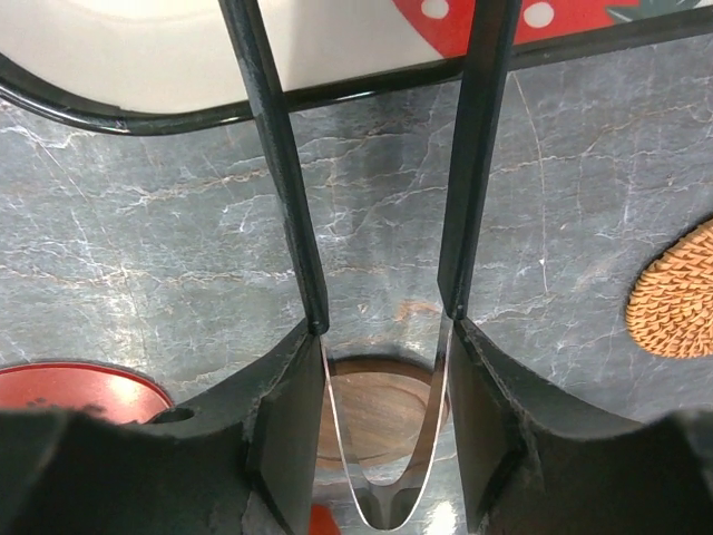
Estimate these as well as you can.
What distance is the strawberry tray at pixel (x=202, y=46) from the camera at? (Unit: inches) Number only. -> 4.7
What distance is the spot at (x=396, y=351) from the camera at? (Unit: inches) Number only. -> 8.4
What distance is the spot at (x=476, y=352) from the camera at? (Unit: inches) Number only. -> 4.2
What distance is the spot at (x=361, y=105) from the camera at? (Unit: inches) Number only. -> 5.4
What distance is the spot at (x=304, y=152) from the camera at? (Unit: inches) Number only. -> 5.7
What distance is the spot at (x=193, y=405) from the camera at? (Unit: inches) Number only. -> 3.3
